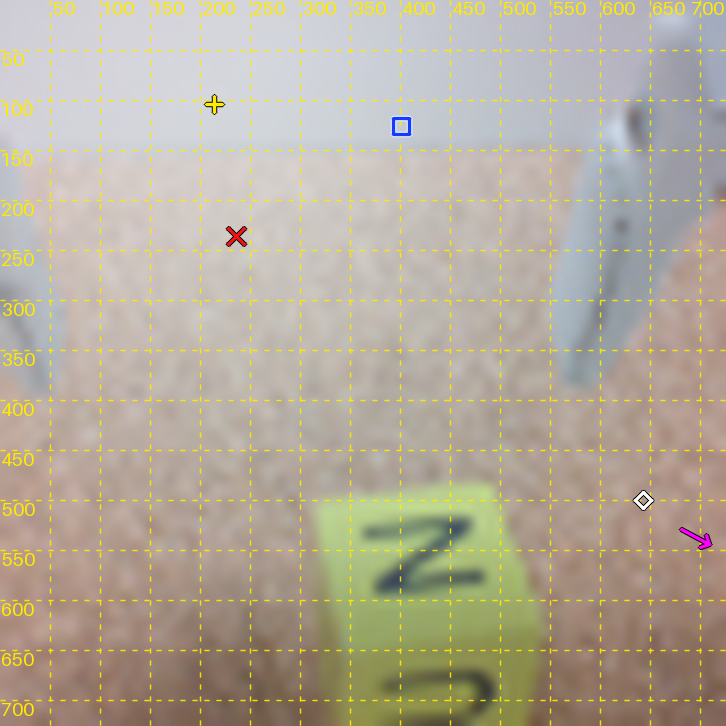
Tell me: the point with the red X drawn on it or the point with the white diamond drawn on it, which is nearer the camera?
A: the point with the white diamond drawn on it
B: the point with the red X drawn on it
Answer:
A
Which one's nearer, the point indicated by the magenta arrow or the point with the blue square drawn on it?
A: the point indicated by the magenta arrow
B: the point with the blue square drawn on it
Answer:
A
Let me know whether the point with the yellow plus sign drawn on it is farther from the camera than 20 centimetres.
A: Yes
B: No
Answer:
A
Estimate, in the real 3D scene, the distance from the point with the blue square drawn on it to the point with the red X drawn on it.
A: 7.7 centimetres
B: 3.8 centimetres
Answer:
A
